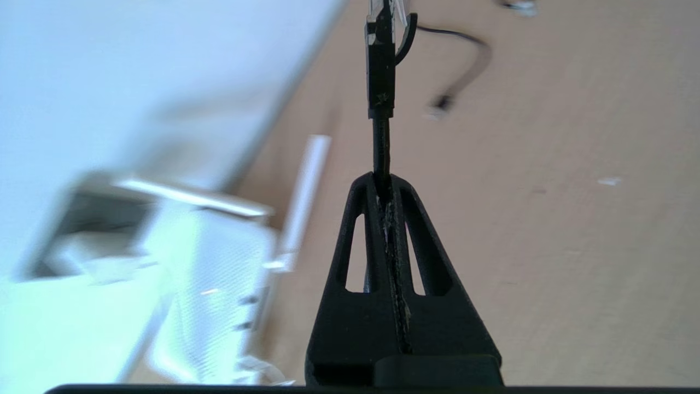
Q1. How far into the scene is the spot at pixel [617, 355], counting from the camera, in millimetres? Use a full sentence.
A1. The camera sees the spot at pixel [617, 355] at a depth of 325 mm.

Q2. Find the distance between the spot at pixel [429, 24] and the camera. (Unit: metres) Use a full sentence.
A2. The depth of the spot at pixel [429, 24] is 0.431 m.

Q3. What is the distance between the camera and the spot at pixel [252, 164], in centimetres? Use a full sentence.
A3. From the lens, the spot at pixel [252, 164] is about 48.0 cm away.

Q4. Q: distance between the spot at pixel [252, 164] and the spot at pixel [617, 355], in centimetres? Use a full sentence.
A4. A straight line from the spot at pixel [252, 164] to the spot at pixel [617, 355] would be 45.0 cm long.

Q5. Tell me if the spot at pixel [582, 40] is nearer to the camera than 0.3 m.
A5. Nope.

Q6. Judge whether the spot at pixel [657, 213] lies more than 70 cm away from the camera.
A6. Nope.

